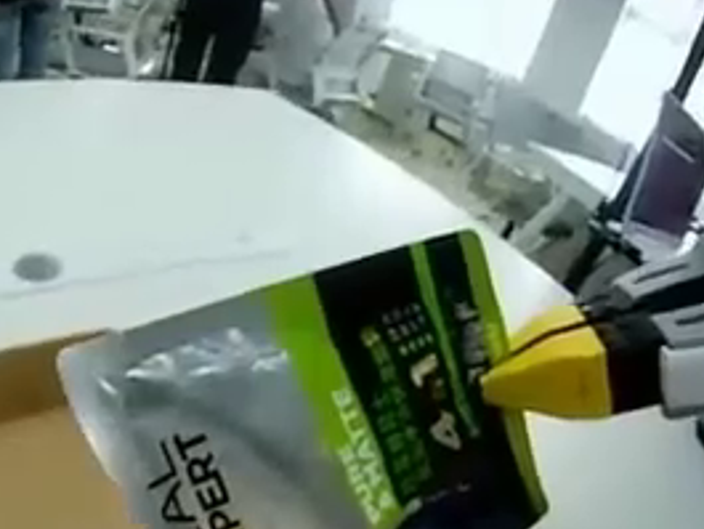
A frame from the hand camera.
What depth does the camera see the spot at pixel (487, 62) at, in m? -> It's 4.87 m away.
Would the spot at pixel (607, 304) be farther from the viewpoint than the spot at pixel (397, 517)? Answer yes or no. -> Yes
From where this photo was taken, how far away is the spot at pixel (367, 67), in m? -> Close to 3.53 m.
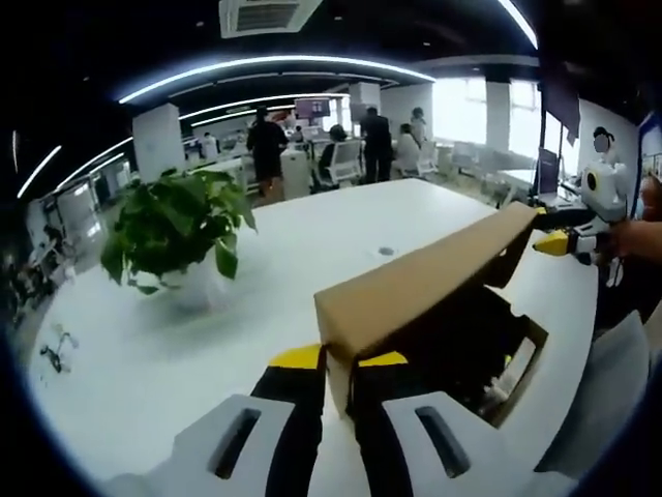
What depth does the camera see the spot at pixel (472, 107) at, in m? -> It's 3.63 m away.
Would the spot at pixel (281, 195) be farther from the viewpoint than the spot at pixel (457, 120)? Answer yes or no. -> No
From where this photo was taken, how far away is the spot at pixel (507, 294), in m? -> Close to 0.39 m.
